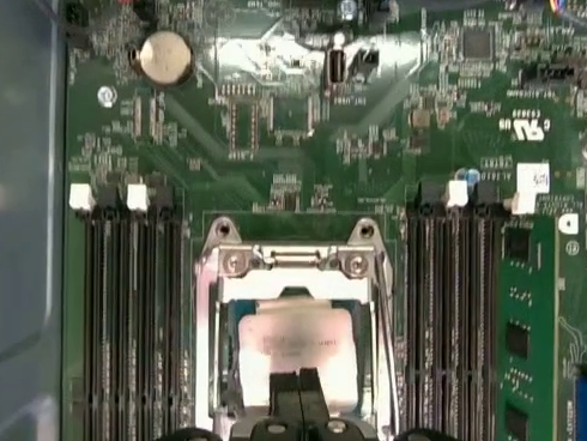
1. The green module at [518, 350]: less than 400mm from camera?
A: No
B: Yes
B
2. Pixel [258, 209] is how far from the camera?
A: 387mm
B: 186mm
B
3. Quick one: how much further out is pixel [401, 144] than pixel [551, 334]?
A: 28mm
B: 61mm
A
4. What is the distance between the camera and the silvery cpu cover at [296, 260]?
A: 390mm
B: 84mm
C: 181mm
C
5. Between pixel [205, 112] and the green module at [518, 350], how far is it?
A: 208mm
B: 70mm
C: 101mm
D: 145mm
D
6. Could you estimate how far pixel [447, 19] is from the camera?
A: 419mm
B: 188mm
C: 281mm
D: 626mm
B
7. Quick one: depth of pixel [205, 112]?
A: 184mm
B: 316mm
A
